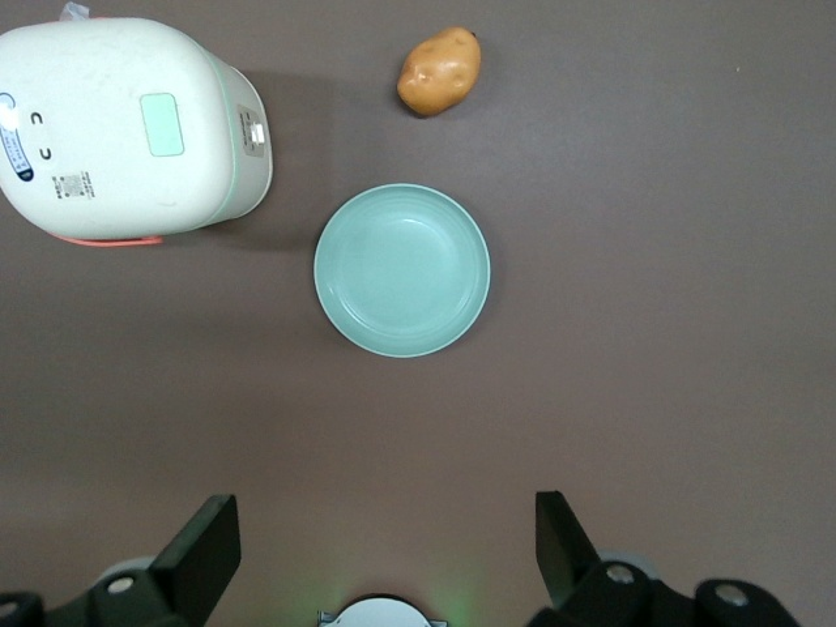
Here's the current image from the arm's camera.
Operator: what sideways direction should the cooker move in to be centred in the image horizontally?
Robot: right
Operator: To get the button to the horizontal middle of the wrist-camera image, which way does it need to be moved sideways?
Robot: right
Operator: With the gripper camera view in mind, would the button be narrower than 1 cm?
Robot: No.
